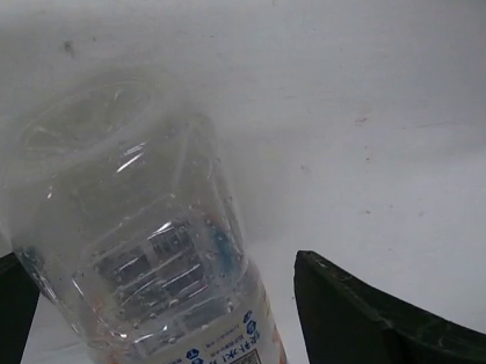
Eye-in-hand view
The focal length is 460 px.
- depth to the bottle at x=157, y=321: 142 millimetres
